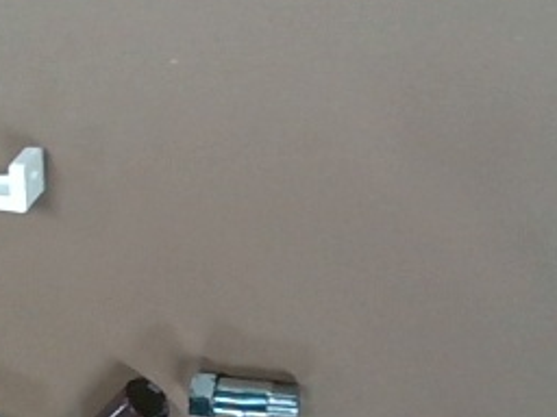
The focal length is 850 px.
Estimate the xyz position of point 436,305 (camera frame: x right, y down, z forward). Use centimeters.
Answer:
(7.9, 4.9, 42.1)

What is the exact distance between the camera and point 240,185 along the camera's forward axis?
0.417 m

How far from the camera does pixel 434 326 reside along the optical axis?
425 millimetres

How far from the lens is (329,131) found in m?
0.400

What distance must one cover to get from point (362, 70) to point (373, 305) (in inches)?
4.66

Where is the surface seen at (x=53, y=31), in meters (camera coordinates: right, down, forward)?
(-0.106, -0.082, 0.406)

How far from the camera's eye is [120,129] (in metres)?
0.417

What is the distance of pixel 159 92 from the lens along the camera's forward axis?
0.408 meters

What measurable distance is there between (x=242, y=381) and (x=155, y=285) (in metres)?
0.069

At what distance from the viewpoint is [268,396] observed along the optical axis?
0.437 m

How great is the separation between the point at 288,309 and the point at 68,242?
0.120 m

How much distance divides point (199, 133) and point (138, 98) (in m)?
0.033

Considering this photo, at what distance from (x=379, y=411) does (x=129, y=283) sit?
0.151 meters

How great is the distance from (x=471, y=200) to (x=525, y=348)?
8.4 cm

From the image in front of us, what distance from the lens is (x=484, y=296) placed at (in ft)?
1.362

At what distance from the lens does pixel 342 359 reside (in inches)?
17.33

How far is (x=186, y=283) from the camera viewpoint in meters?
0.440

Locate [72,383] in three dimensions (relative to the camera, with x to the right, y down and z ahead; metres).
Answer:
(-0.117, 0.100, 0.474)
